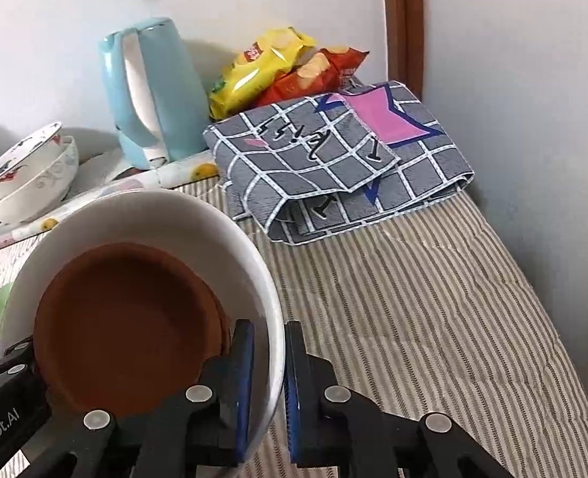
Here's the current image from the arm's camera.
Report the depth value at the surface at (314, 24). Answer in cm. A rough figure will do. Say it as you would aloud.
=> Forty-eight centimetres
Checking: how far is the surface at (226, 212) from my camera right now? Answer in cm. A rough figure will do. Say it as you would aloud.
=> Thirty-seven centimetres
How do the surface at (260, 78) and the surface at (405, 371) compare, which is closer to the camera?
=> The surface at (405, 371)
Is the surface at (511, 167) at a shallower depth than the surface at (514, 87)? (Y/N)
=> N
